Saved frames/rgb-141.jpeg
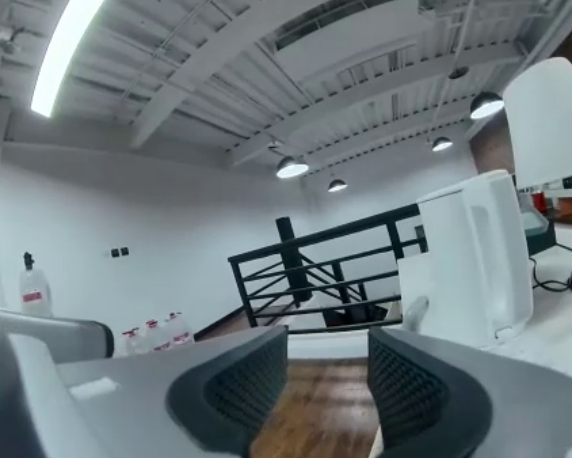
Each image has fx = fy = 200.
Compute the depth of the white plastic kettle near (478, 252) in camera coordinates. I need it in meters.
0.17 meters.

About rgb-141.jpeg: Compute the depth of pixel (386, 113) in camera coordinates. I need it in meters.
3.52 meters.

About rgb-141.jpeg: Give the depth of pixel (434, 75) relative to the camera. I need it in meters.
1.94 meters.

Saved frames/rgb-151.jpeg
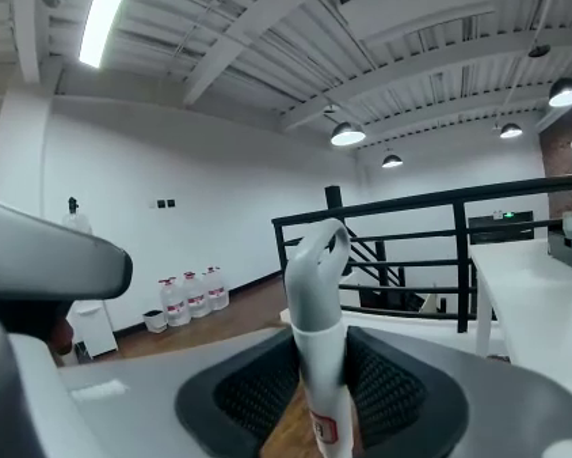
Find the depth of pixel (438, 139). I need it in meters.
4.02 meters.

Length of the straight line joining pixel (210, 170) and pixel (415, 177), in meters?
4.78 meters.

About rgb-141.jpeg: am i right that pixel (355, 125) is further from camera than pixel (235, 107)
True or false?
True.

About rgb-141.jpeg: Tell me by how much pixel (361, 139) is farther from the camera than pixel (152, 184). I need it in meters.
1.61 meters.

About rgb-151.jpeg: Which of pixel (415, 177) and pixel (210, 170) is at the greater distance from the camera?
Pixel (415, 177).

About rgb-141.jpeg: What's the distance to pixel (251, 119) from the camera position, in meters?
3.04 meters.

